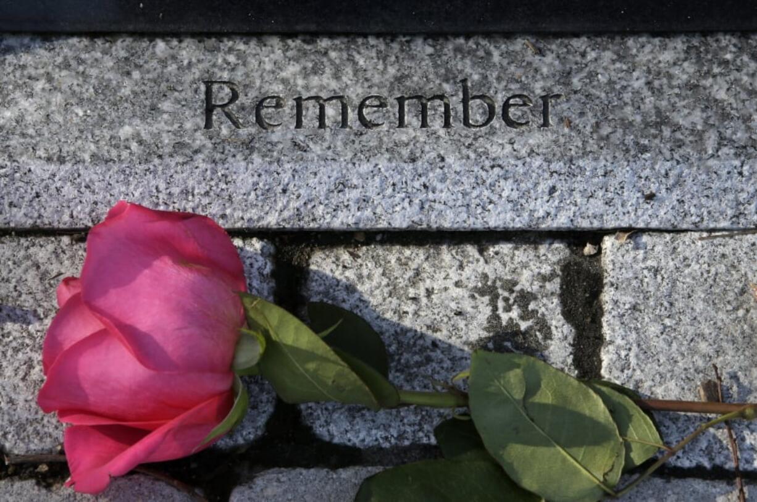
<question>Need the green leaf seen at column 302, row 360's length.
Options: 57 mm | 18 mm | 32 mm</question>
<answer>57 mm</answer>
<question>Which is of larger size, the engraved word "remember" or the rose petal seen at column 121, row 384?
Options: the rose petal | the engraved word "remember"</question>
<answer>the engraved word "remember"</answer>
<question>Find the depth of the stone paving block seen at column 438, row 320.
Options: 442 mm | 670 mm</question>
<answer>442 mm</answer>
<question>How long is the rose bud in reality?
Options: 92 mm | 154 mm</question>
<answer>92 mm</answer>
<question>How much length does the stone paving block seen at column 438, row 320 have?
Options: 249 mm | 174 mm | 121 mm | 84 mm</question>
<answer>121 mm</answer>
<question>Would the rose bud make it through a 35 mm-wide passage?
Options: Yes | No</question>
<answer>No</answer>
